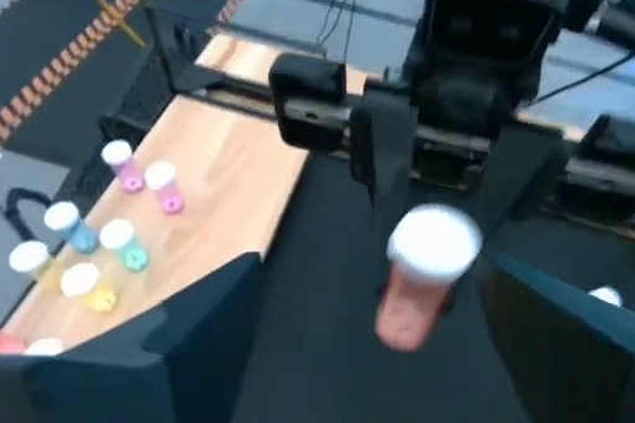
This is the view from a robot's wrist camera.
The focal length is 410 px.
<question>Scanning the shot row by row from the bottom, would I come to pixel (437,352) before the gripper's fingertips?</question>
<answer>Yes.</answer>
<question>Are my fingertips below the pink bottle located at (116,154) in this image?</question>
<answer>Yes.</answer>
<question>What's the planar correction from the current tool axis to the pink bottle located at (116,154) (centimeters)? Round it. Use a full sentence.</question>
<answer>Aligning the claw with the pink bottle located at (116,154) in gripper coordinates takes 23 centimeters to the left and 4 centimeters down.</answer>
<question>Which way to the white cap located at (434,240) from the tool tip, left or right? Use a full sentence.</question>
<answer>To grasp the white cap located at (434,240), the jaws have to slide right.</answer>
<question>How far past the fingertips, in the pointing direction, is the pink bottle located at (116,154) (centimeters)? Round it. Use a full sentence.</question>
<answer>The gripper's remaining advance to be level with the pink bottle located at (116,154) is 30 centimeters.</answer>
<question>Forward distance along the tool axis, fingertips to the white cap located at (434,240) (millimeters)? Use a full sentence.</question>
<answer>In the gripper's forward direction, the gap from the tips to the white cap located at (434,240) measures 26 millimeters.</answer>
